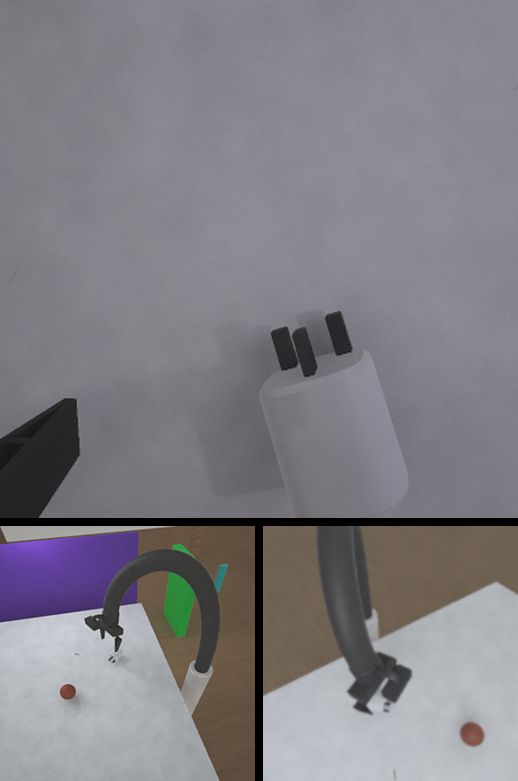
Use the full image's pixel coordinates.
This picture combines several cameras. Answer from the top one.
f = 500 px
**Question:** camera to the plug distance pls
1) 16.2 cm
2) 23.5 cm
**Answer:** 1)

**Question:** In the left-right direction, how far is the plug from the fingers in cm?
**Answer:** Right by 0.7 cm

